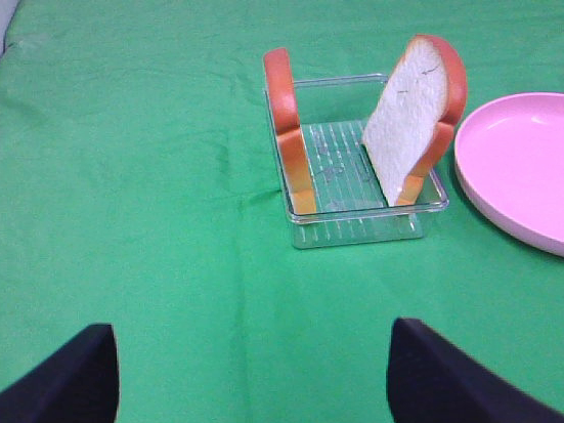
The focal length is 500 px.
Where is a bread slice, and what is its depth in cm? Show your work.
Pixel: (410, 127)
Endpoints: (381, 187), (452, 46)
Apparent size = √((452 - 381)² + (187 - 46)²) = 158 px
Real size ≈ 13.5 cm
Depth = focal length × real size / apparent size = 500 × 13.5 / 158 = 42.7 cm
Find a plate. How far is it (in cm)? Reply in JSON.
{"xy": [517, 143], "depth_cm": 51.5}
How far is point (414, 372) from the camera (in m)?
0.10
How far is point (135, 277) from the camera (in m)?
0.43
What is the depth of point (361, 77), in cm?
53.3
